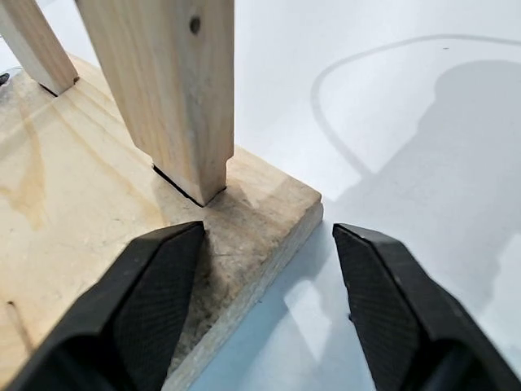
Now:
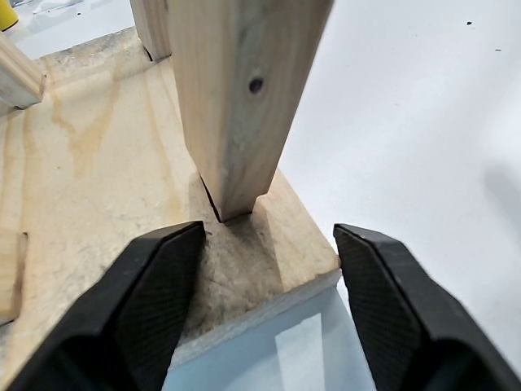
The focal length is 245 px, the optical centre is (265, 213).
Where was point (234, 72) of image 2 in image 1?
moved
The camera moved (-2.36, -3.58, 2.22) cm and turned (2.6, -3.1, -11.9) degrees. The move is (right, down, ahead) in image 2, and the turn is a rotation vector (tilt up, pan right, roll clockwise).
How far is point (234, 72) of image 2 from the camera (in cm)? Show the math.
In image 1: it moved, so can't triangulate
Estimated depth ≈ 4.8 cm
